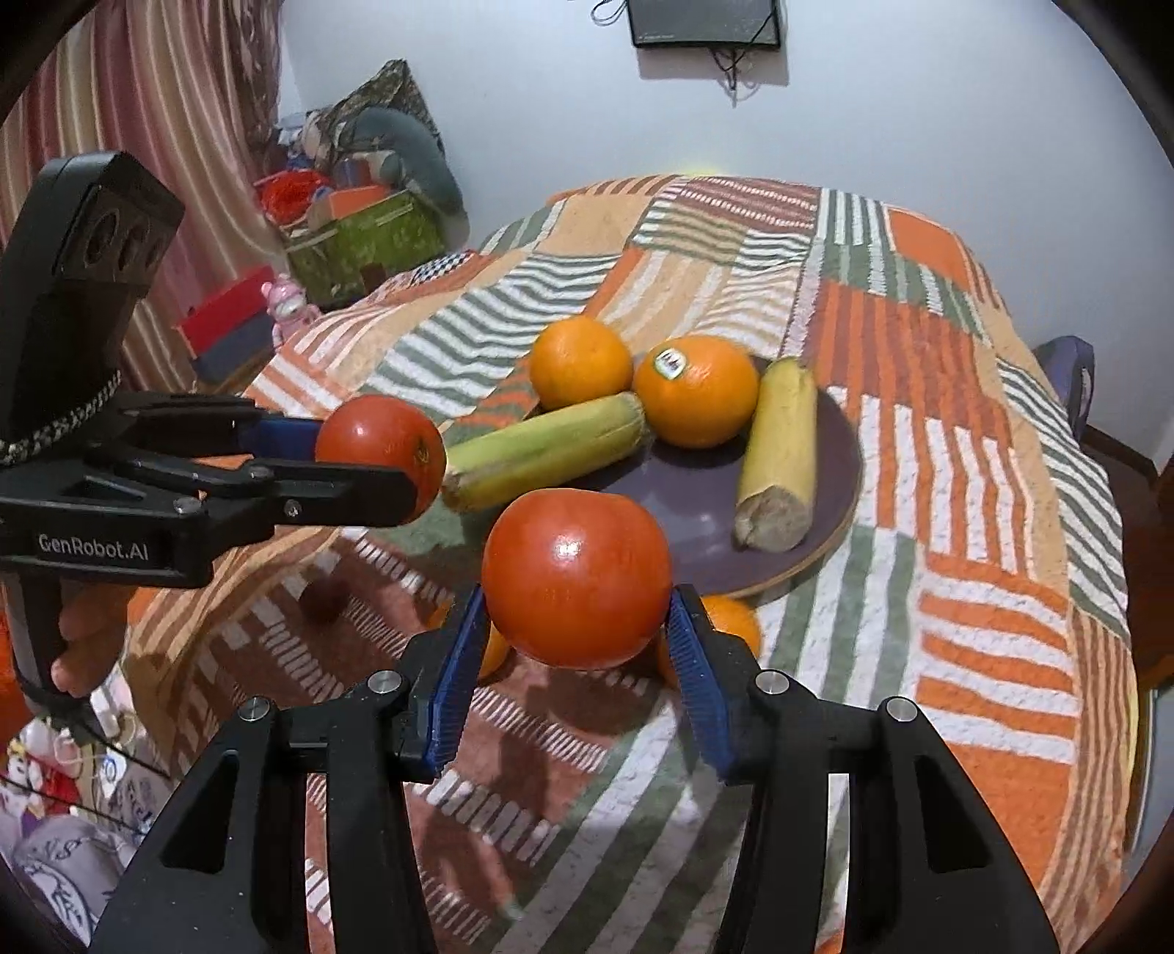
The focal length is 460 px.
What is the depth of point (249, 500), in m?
0.090
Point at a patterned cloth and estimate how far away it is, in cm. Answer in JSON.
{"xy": [577, 826], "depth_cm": 11.7}
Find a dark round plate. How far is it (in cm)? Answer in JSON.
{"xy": [687, 488], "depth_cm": 22.7}
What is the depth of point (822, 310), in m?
0.330
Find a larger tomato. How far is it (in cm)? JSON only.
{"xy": [577, 568], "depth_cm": 9.9}
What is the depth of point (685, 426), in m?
0.217
